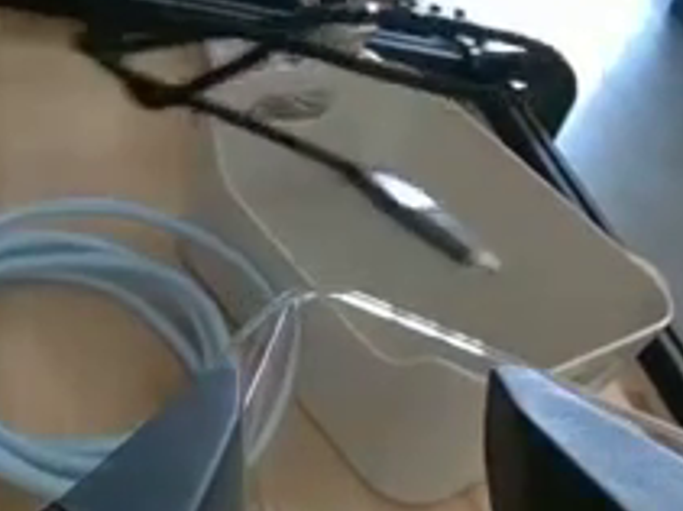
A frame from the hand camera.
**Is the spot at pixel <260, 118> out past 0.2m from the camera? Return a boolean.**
true

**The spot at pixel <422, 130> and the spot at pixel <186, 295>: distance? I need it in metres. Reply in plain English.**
The spot at pixel <422, 130> and the spot at pixel <186, 295> sit about 0.160m from each other.

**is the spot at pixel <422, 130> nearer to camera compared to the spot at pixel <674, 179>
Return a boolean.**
true

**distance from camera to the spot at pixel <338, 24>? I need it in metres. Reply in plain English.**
The distance between the lens and the spot at pixel <338, 24> is 0.554m.

